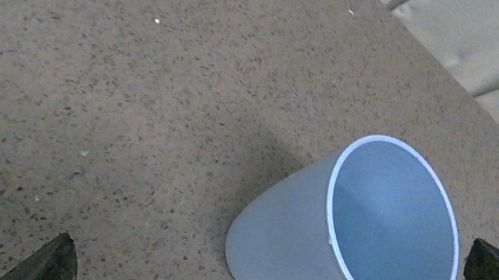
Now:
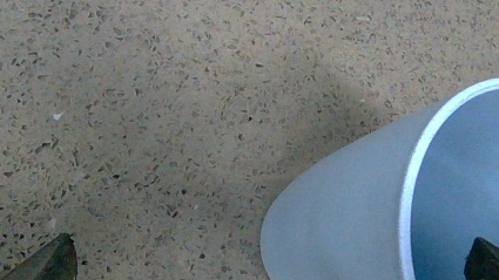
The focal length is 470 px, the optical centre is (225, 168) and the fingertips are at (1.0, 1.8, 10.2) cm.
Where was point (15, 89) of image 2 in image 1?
[55, 133]
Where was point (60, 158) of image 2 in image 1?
[86, 184]
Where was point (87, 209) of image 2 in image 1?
[105, 221]
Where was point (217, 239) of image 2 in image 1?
[195, 246]
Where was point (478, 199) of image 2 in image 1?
[369, 213]
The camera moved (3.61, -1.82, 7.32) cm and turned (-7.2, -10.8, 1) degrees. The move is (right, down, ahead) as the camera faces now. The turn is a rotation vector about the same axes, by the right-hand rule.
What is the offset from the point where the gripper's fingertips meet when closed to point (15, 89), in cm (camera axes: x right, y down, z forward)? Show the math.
Same point in image 1: (55, 133)
Lens distortion: small
With the camera's turn undone = (55, 133) rotated by (7.2, 10.8, -1) degrees = (147, 78)
Parallax in x = 147 - 15 = 132 px
Pixels from centre = 147 - 225 = -78 px
Depth = (focal length · move right - pixels from centre · move ahead) / parallax = (470 · 3.61 - (-78) · 7.32) / 132 = (1696.7 - (-570.96)) / 132 = 2267.66 / 132 = 17.2 cm
Right of the camera = (x - centre x) · depth / focal length = (15 - 225) · 17.2 / 470 = -7.7 cm
Down from the camera = (y - centre y) · depth / focal length = (89 - 168) · 17.2 / 470 = -2.9 cm
From the fingertips = (right, down, depth) - fingertips = (-7.7, -2.9, 17.2) - (1.0, 1.8, 10.2) = (-8.7, -4.7, 7.0) cm
Between the fingers? no
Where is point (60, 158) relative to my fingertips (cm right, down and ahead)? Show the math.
Same point in image 1: (86, 184)
Lens distortion: small
With the camera's turn undone = (86, 184) rotated by (7.2, 10.8, -1) degrees = (178, 127)
Parallax in x = 178 - 60 = 118 px
Pixels from centre = 178 - 225 = -47 px
Depth = (focal length · move right - pixels from centre · move ahead) / parallax = (470 · 3.61 - (-47) · 7.32) / 118 = (1696.7 - (-344.04)) / 118 = 2040.74 / 118 = 17.3 cm
Right of the camera = (x - centre x) · depth / focal length = (60 - 225) · 17.3 / 470 = -6.1 cm
Down from the camera = (y - centre y) · depth / focal length = (158 - 168) · 17.3 / 470 = -0.4 cm
From the fingertips = (right, down, depth) - fingertips = (-6.1, -0.4, 17.3) - (1.0, 1.8, 10.2) = (-7.1, -2.2, 7.1) cm
Between the fingers? no
